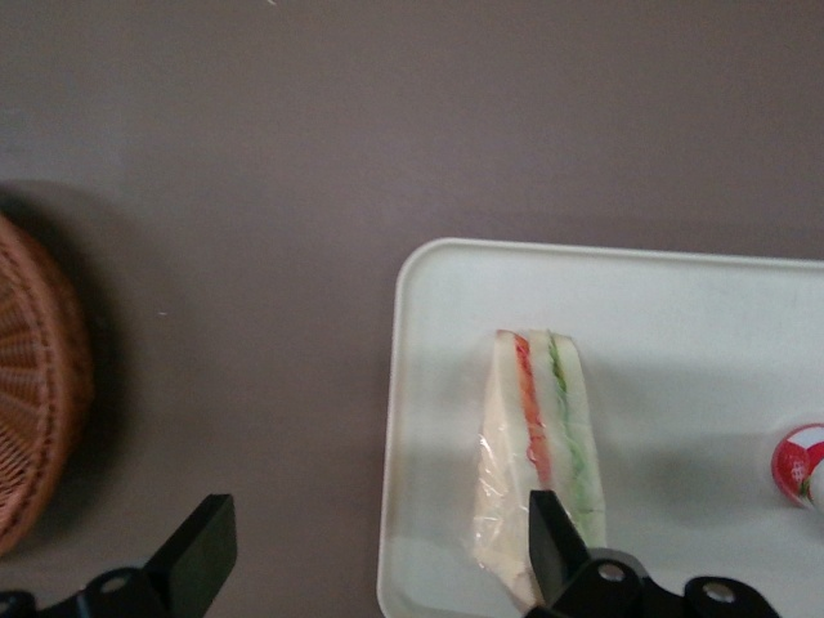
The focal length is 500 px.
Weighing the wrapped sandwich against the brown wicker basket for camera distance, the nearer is the wrapped sandwich.
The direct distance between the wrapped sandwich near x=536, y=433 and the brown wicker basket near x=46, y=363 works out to 29.1 cm.
